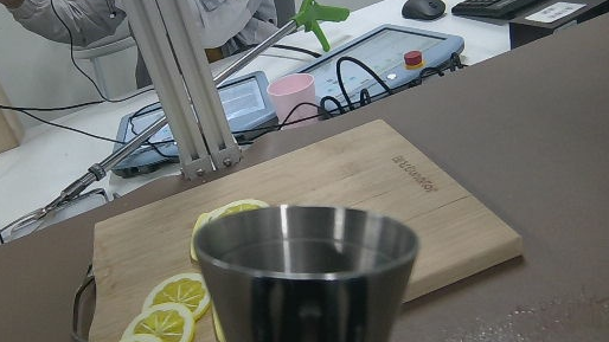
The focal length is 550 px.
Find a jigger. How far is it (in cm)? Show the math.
Position in the image: (307, 282)
Edges: (217, 311), (397, 311)
Size in the image = 397 − 217 = 180 px
True size ≈ 3.7 cm
Distance from the camera = focal length × true size / size in the image = 550 × 3.7 / 180 = 11.3 cm
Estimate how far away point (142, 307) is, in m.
0.424
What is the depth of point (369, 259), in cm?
13.4
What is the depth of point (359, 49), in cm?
102.1
